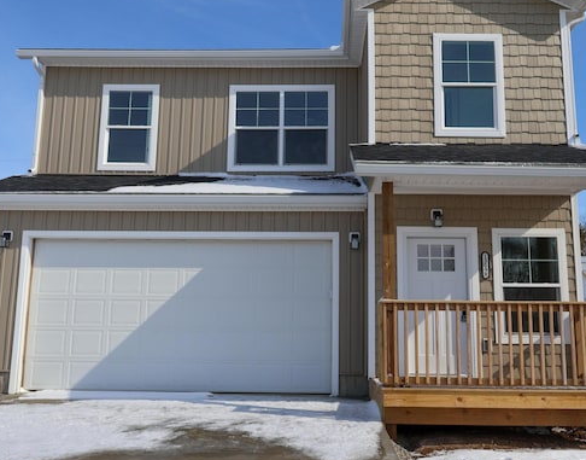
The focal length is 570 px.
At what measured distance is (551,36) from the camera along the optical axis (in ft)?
24.9

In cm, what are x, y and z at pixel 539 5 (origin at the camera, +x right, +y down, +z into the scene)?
(343, -312, 764)

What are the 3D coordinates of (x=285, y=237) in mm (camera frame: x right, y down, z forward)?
(-104, 96, 7894)

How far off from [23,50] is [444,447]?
8525 millimetres

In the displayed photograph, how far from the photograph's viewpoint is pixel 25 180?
873 cm

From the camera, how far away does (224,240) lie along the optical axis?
26.4 ft

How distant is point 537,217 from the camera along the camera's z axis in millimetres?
7375

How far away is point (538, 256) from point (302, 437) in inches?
162

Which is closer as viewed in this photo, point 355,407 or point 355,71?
point 355,407

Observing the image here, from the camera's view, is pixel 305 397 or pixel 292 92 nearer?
pixel 305 397

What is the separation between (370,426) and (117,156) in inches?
237

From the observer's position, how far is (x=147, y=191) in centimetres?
804

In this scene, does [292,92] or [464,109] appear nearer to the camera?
[464,109]

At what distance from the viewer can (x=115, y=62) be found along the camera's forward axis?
9.34 metres

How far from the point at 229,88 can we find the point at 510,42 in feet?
14.3

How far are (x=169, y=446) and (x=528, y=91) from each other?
20.2 feet

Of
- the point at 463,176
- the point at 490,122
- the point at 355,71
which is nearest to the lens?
the point at 463,176

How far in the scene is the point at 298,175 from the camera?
8847 millimetres

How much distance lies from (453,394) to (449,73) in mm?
4255

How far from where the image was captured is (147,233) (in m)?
8.09

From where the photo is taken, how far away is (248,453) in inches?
185

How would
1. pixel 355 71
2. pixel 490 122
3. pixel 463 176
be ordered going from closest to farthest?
pixel 463 176, pixel 490 122, pixel 355 71

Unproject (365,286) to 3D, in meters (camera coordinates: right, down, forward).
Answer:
(0.98, 0.75, 7.60)
